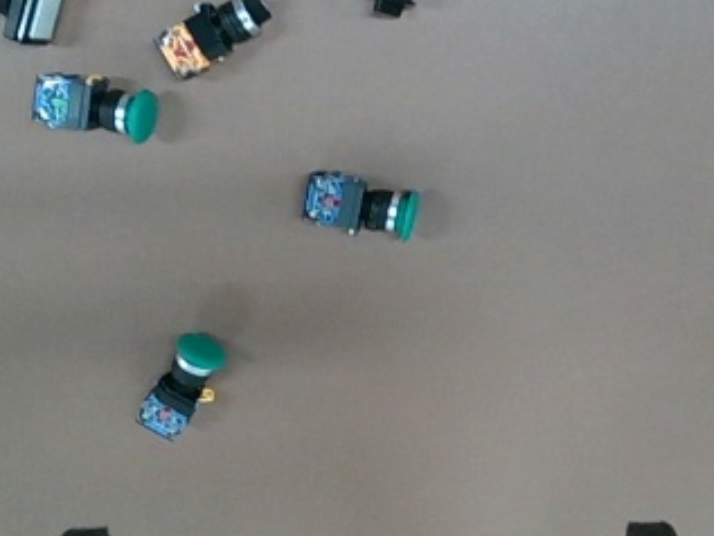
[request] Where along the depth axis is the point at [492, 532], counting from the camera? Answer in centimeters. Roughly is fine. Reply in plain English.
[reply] The point at [492, 532] has a depth from the camera of 71 centimeters.
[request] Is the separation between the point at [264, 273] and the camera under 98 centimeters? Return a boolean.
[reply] True
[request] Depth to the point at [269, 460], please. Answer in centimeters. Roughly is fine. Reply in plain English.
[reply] From where the picture was taken, the point at [269, 460] is about 71 centimeters away.
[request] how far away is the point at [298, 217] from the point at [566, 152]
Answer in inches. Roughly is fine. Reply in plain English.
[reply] The point at [566, 152] and the point at [298, 217] are 8 inches apart.
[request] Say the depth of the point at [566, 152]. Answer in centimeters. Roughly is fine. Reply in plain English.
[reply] In this image, the depth of the point at [566, 152] is roughly 62 centimeters.
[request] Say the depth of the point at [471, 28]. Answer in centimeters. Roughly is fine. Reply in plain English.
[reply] From where the picture was taken, the point at [471, 28] is about 60 centimeters away.
